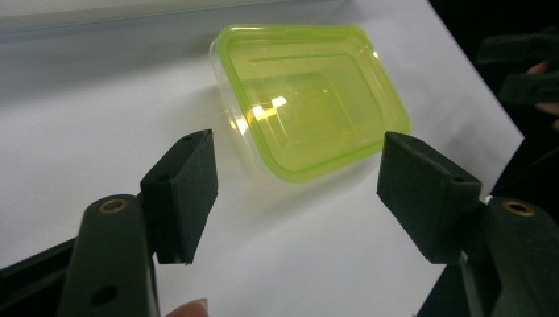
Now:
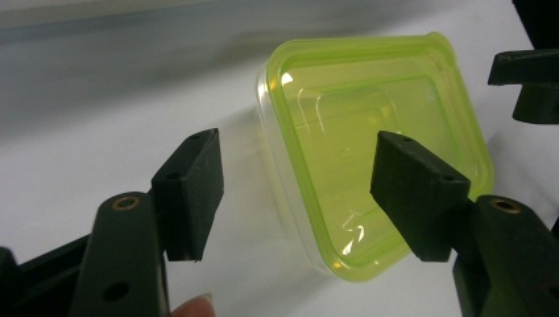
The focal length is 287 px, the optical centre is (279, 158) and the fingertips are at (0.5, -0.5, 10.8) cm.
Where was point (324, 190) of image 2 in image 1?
[275, 142]
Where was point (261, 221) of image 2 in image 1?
[227, 165]
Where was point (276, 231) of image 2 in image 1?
[240, 173]
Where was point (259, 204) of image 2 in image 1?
[224, 153]
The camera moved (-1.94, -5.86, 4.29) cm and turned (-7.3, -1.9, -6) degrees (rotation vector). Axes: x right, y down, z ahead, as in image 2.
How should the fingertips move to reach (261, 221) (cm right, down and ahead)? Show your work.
Same point in image 1: (227, 165)
Lens distortion: small
Corrected for the turn = (227, 165) rotated by (7.3, 1.9, 6) degrees = (238, 123)
Parallax in y = 123 - 221 = -98 px
Pixels from centre = 123 - 158 = -35 px
Depth = (focal length * move down - pixels from centre * move ahead) / parallax = (287 * (-5.86) - (-35) * 4.29) / (-98) = (-1681.82 - (-150.15)) / (-98) = -1531.67 / (-98) = 15.6 cm
Right of the camera = (x - centre x) * depth / focal length = (261 - 279) * 15.6 / 287 = -1.0 cm
Down from the camera = (y - centre y) * depth / focal length = (221 - 158) * 15.6 / 287 = 3.4 cm
From the fingertips = (right, down, depth) - fingertips = (-1.0, 3.4, 15.6) - (0.5, -0.5, 10.8) = (-1.5, 3.9, 4.8) cm
Is that point where the fingertips would close? no
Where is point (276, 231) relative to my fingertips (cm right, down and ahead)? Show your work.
Same point in image 1: (240, 173)
Lens distortion: small
Corrected for the turn = (240, 173) rotated by (7.3, 1.9, 6) degrees = (250, 133)
Parallax in y = 133 - 231 = -98 px
Pixels from centre = 133 - 158 = -25 px
Depth = (focal length * move down - pixels from centre * move ahead) / parallax = (287 * (-5.86) - (-25) * 4.29) / (-98) = (-1681.82 - (-107.25)) / (-98) = -1574.57 / (-98) = 16.1 cm
Right of the camera = (x - centre x) * depth / focal length = (276 - 279) * 16.1 / 287 = -0.2 cm
Down from the camera = (y - centre y) * depth / focal length = (231 - 158) * 16.1 / 287 = 4.1 cm
From the fingertips = (right, down, depth) - fingertips = (-0.2, 4.1, 16.1) - (0.5, -0.5, 10.8) = (-0.7, 4.6, 5.3) cm
Is that point where the fingertips would close? no
